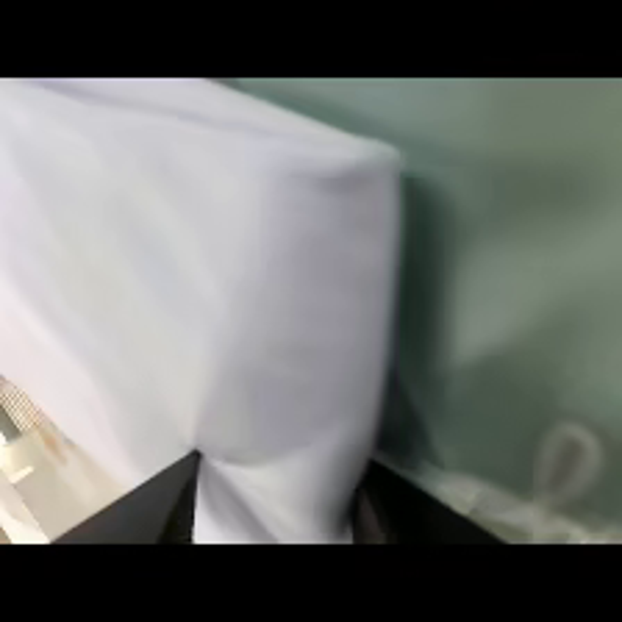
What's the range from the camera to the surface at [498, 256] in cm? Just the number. 10.7
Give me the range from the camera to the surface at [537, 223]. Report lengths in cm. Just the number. 9.9
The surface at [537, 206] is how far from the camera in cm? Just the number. 9.7
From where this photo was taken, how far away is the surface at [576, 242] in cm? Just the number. 9.6
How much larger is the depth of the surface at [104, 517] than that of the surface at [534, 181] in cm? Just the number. 4.5
